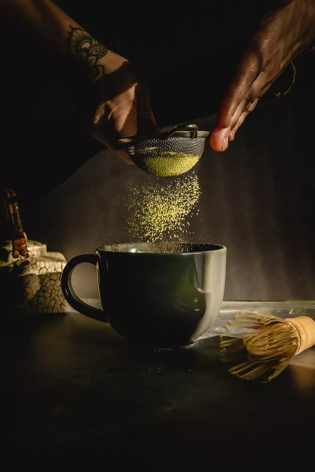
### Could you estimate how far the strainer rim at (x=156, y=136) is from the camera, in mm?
Estimated at 538 millimeters.

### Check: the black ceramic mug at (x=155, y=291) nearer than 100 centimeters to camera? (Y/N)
Y

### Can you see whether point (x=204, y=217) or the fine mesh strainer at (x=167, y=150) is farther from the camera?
Point (x=204, y=217) is further away.

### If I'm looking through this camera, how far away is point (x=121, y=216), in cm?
About 71.2 centimeters.

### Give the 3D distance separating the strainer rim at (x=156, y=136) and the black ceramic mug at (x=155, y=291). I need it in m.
The distance is about 0.149 meters.

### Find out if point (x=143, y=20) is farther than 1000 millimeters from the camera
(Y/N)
N

